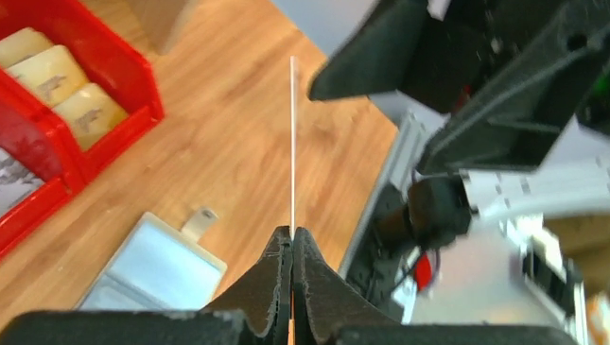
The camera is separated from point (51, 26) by 41 centimeters.
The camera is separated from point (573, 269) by 89 centimeters.
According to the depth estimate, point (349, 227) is 58 centimeters from the camera.
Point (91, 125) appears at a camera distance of 41 centimeters.
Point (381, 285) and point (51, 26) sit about 49 centimeters from each other.
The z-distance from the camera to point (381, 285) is 56 centimeters.
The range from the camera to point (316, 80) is 20 centimeters.
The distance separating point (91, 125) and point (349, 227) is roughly 35 centimeters.
